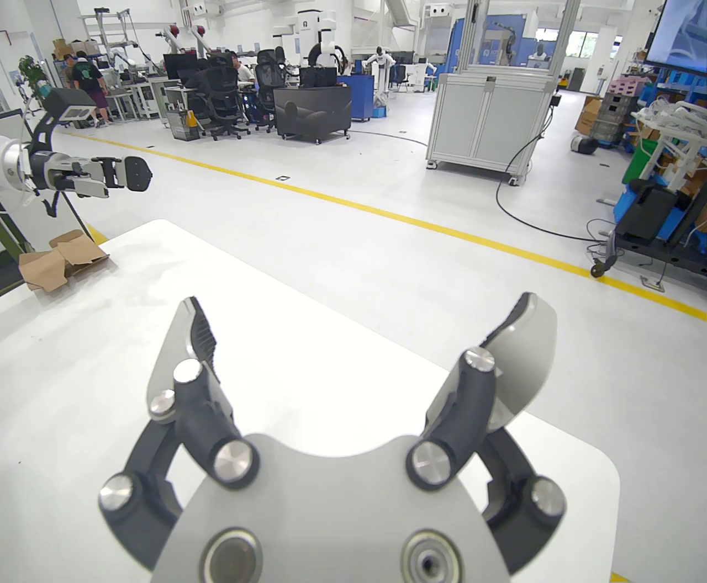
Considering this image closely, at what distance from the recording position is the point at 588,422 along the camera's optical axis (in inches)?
33.77

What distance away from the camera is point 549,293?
54.42 inches

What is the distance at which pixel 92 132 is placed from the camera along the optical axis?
260.3cm

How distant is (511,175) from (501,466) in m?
3.400

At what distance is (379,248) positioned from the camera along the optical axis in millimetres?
1696

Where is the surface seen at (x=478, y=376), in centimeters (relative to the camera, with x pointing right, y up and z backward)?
(3.6, -2.9, -7.3)

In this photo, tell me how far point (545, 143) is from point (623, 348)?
428.2cm

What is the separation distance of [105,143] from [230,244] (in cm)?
212.7

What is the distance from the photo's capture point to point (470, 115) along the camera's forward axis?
8.202 ft

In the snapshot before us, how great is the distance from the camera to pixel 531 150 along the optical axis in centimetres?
241.1

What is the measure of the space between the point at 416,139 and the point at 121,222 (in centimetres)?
345.2

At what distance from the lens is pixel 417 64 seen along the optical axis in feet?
17.303

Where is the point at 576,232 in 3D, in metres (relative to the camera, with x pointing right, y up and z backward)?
(1.687, 0.301, -1.901)

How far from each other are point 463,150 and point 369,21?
11.928ft

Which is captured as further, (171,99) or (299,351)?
(171,99)

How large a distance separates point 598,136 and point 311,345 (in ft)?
19.165

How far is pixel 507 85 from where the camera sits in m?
2.246

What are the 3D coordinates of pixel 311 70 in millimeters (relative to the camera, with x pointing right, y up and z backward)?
(-404, 2057, -2631)

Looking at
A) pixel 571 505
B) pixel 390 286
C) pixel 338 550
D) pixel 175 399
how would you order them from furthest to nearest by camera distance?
pixel 390 286 > pixel 571 505 > pixel 175 399 > pixel 338 550

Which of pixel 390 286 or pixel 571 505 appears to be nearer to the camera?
pixel 571 505

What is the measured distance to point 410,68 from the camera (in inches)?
208.58

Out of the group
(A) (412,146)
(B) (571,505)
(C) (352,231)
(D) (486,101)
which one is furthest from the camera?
(A) (412,146)

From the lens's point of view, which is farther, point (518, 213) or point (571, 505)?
point (518, 213)
